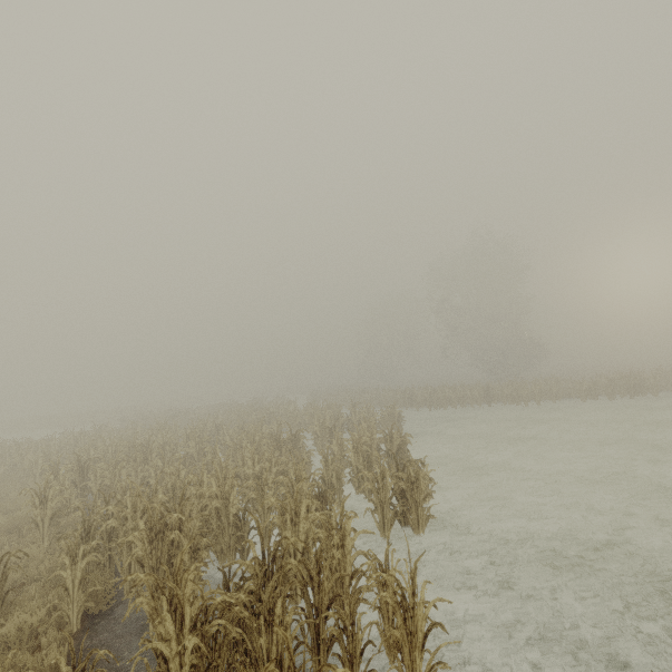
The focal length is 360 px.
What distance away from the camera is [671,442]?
46.8 feet

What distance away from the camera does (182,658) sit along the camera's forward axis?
12.1 ft

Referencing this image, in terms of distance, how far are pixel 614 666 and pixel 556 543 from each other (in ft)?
11.0

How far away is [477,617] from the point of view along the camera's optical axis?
5.59 meters

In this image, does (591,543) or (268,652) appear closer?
(268,652)

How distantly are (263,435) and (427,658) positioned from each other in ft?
33.3

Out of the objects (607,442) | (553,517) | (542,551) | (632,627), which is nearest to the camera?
(632,627)

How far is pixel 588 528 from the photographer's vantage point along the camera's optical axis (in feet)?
26.9

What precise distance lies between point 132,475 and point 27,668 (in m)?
7.60

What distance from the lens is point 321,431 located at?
17.2 metres

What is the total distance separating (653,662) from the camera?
15.1ft

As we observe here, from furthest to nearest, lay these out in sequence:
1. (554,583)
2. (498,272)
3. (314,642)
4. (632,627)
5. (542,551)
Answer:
(498,272) > (542,551) > (554,583) > (632,627) > (314,642)

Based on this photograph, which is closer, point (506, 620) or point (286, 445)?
point (506, 620)

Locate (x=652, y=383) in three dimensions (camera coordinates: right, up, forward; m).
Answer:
(21.88, -3.37, 24.73)

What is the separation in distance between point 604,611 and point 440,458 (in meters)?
9.35

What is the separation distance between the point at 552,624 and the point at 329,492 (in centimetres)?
471

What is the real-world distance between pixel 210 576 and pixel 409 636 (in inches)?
190

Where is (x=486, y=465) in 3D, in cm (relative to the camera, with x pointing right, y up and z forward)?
(570, -493, 1350)

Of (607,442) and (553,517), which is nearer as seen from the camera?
(553,517)

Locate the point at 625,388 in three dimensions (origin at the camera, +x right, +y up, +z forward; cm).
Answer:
(2047, -376, 2527)
